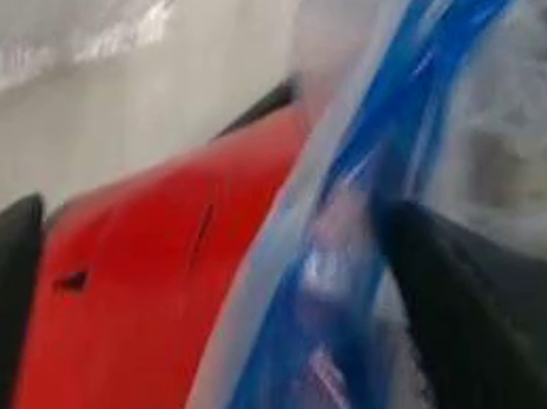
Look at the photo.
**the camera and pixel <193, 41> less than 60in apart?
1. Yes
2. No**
1. Yes

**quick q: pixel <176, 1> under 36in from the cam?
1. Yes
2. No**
1. Yes

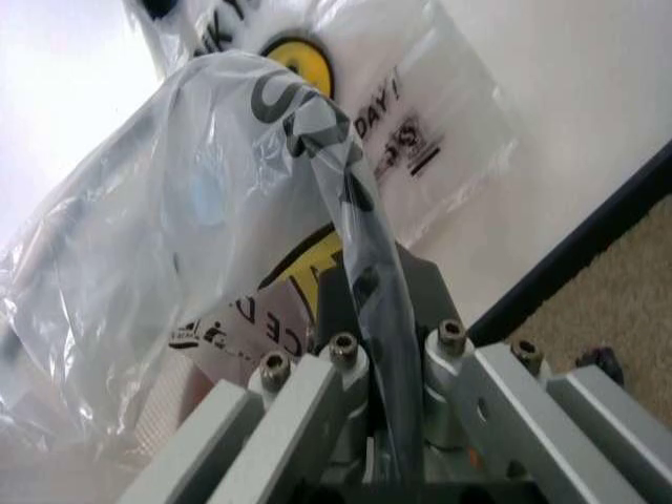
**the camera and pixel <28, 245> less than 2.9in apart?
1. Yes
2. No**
2. No

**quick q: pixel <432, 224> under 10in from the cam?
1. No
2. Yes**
1. No

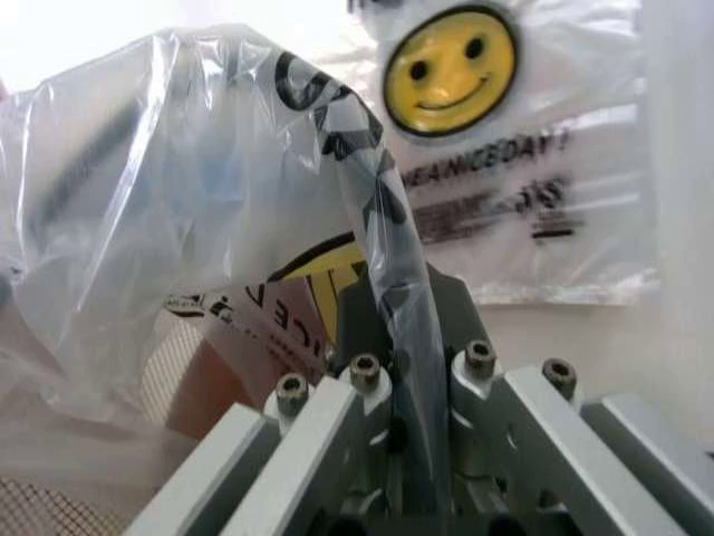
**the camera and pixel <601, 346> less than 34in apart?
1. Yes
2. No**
1. Yes

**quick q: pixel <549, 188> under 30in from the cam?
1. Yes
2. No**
1. Yes

